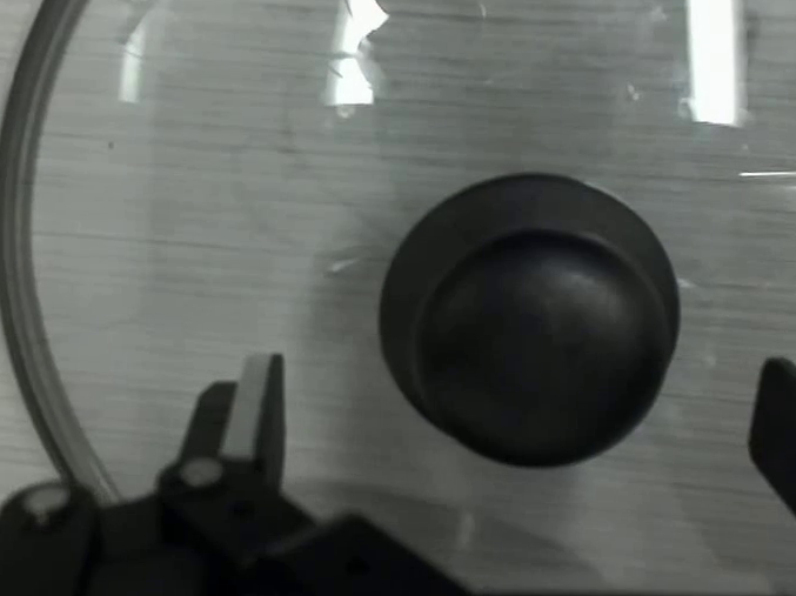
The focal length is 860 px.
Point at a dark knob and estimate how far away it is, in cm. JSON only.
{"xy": [527, 303], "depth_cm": 15.5}
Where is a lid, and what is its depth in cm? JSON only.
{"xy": [721, 78], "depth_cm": 19.1}
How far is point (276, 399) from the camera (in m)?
0.144
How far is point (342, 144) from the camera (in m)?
0.204
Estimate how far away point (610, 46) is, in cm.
19.2
